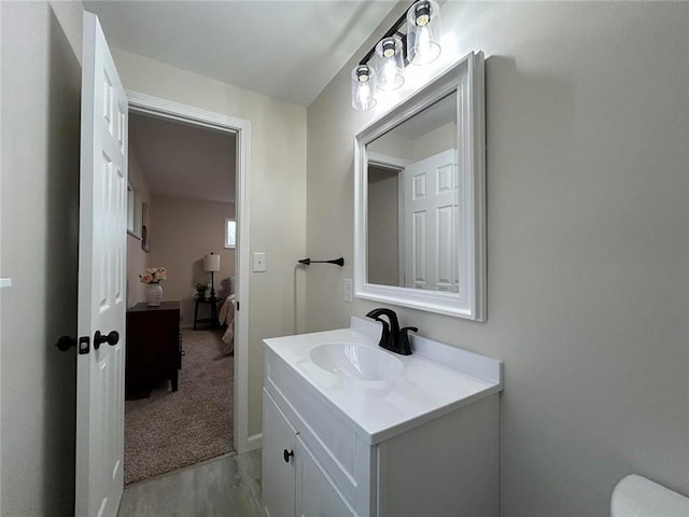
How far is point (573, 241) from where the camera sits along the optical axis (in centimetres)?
71

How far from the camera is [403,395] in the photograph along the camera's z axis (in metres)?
0.76

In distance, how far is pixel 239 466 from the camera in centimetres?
165

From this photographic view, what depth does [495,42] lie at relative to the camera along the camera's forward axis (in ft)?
2.89

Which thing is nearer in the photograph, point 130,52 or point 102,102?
point 102,102

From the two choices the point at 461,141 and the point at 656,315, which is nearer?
the point at 656,315

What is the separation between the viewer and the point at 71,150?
1148mm

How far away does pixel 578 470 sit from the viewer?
695 mm

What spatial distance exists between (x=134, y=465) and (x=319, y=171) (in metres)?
2.03

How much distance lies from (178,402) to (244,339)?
1122 mm

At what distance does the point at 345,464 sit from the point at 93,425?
89 cm

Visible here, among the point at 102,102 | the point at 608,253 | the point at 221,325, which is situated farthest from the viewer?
the point at 221,325

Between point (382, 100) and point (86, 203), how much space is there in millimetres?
1218

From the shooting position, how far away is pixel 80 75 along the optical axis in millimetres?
1234

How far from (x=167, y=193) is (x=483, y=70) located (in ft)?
17.5

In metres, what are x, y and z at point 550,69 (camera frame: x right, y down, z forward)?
(0.54, -0.49, 0.76)

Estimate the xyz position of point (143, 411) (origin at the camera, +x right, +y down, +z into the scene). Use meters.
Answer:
(-1.52, 1.16, 2.19)

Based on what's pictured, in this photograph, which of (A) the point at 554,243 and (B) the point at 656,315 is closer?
(B) the point at 656,315

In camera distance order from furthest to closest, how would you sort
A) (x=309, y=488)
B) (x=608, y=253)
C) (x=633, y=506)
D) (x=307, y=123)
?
(x=307, y=123)
(x=309, y=488)
(x=608, y=253)
(x=633, y=506)

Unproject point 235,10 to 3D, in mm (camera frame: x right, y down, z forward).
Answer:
(-483, -1096, 1276)

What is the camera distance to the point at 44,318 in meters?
0.92

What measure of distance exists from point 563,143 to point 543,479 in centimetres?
87

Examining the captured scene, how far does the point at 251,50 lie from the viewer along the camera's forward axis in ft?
4.98
